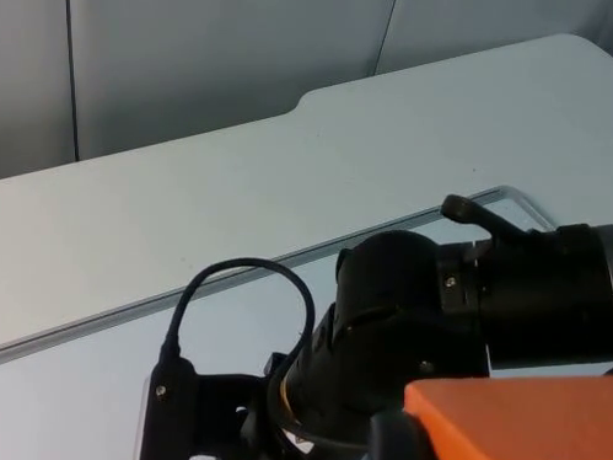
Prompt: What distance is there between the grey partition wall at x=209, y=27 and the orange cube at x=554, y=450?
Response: 76.5 cm

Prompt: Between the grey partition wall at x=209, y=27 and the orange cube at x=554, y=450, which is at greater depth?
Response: the grey partition wall

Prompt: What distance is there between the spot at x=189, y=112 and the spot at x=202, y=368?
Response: 37.6 cm

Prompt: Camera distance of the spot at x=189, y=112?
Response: 86.8 cm

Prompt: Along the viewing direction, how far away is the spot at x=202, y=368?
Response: 58.6 cm

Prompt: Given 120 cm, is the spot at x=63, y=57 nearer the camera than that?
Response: yes

